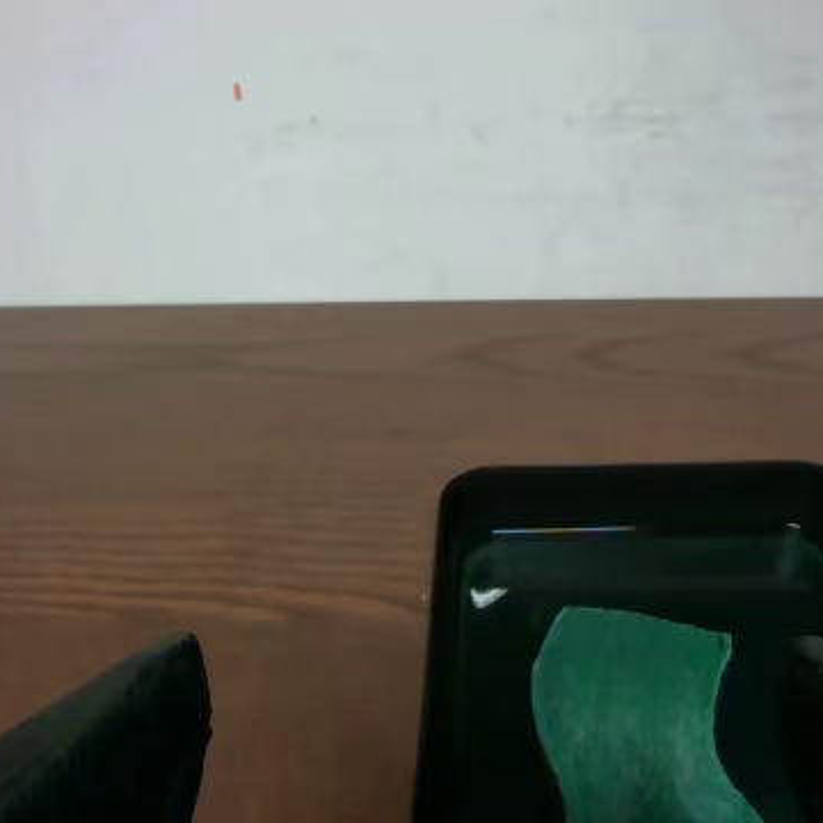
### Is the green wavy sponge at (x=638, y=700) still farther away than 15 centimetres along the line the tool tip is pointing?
no

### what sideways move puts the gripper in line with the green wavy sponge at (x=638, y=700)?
4.8 centimetres to the right

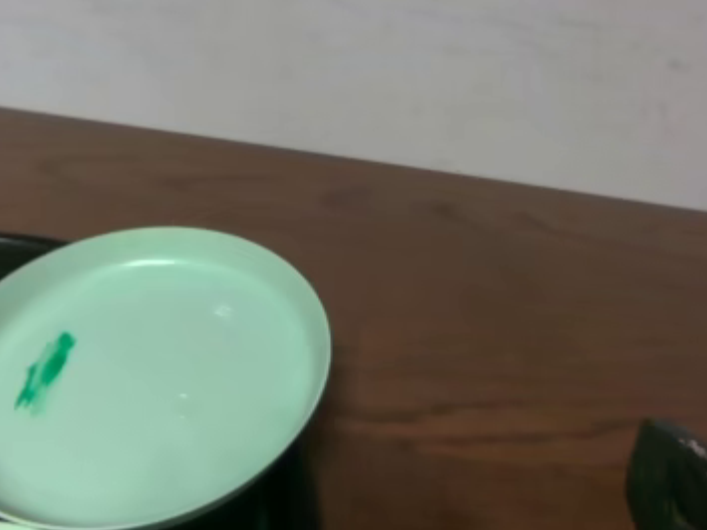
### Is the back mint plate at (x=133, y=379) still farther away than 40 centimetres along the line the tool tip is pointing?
no

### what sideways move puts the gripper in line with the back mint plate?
8.0 centimetres to the left

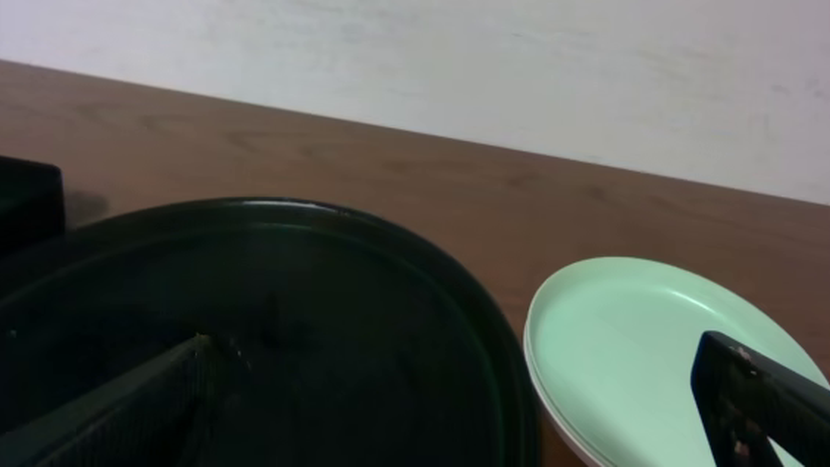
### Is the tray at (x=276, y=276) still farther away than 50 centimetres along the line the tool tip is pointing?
no

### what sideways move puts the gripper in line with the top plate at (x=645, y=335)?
13.6 centimetres to the right

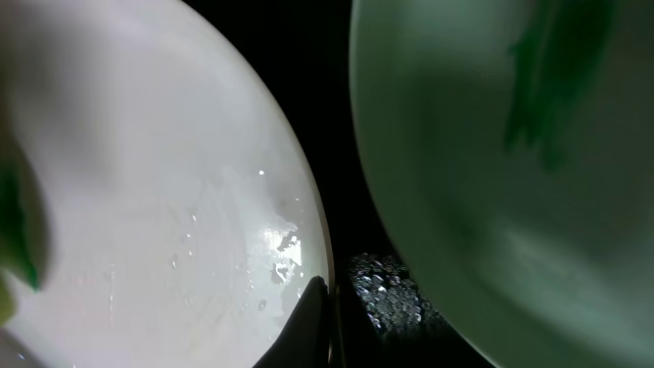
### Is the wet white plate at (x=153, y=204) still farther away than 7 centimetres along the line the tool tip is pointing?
no

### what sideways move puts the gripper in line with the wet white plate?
6.2 centimetres to the left

